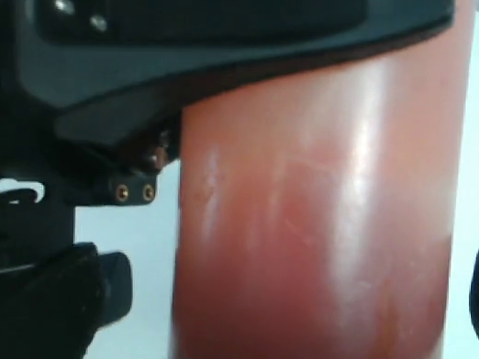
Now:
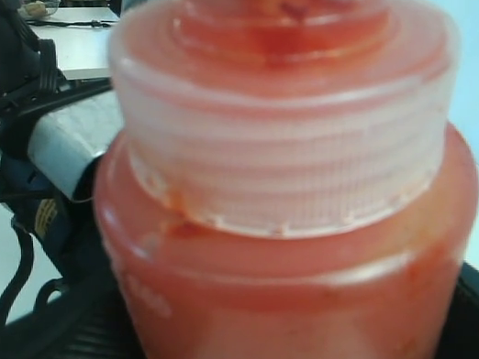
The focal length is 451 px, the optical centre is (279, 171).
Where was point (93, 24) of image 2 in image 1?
out of view
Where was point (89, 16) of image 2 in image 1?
out of view
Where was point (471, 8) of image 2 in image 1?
out of view
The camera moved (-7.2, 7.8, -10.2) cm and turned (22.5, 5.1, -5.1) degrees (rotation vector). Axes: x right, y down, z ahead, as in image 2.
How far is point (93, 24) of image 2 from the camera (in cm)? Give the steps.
In image 1: out of view, so can't triangulate
Estimated depth ≈ 155.8 cm
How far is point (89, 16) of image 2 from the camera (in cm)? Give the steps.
In image 1: out of view, so can't triangulate
Estimated depth ≈ 171.9 cm
